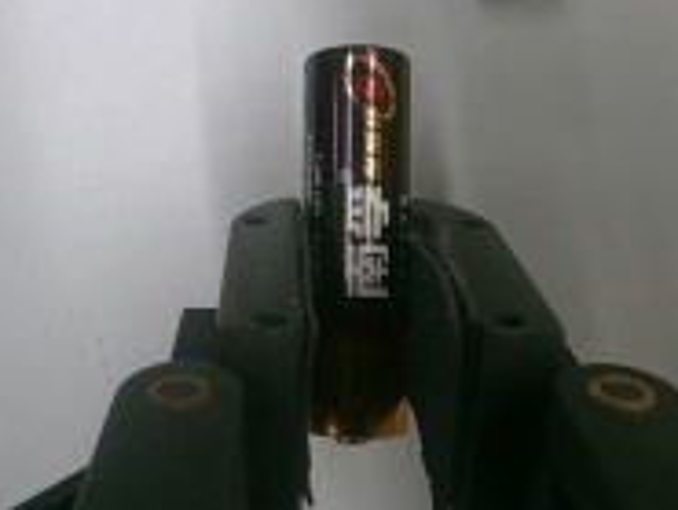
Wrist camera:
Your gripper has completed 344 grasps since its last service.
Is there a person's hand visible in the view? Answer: No, there isn't.
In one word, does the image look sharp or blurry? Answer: Blurry
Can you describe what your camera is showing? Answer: A black and gold battery with white lettering is between the dark jaws of my gripper, against a plain pale grey background.
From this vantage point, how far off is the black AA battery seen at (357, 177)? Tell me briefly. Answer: 0.096 m from the camera.
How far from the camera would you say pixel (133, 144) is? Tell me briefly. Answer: 0.132 m from the camera.
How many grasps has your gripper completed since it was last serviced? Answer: 344 grasps
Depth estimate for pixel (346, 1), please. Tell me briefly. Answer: About 0.135 m from the camera.
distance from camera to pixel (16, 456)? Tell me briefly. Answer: About 0.129 m.
